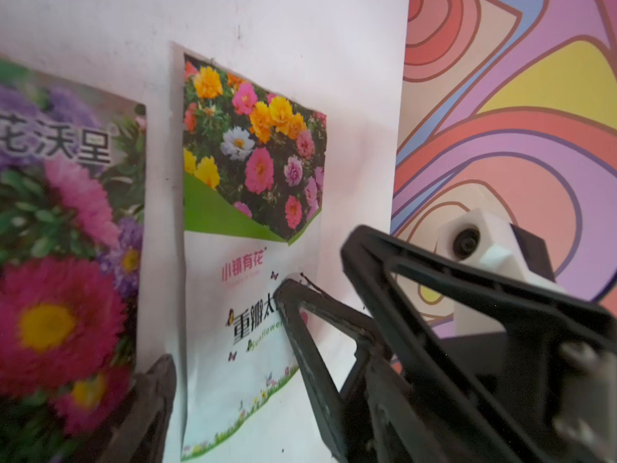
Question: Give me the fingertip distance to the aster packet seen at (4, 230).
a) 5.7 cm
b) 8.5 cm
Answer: b)

